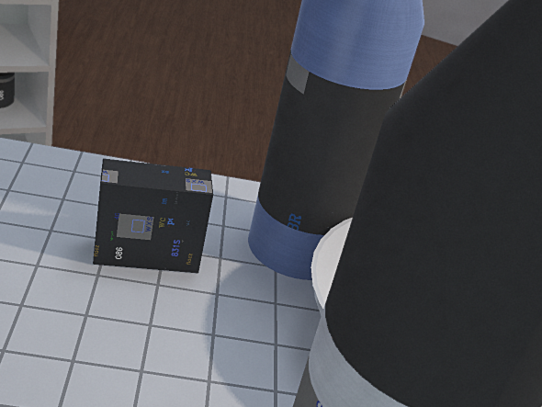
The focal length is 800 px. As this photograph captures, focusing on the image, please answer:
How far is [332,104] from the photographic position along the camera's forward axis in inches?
19.43

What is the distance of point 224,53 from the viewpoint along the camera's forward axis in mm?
2702

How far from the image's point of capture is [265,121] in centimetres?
235.4

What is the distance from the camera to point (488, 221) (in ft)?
0.740

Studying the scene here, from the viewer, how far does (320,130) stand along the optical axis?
1.654 ft

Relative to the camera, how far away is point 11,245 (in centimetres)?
53.4

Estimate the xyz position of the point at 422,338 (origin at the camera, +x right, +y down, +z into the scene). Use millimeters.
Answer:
(47, 42, 252)

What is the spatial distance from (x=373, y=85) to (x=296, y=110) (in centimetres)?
5.2

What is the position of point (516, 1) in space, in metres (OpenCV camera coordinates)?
(0.070, -0.057, 0.233)

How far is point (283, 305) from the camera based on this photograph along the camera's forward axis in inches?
21.24

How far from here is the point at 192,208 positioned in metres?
0.517

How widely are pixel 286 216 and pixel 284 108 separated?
73mm

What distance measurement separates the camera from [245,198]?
639 millimetres

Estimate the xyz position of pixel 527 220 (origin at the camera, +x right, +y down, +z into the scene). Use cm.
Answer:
(7.1, 0.5, 22.3)
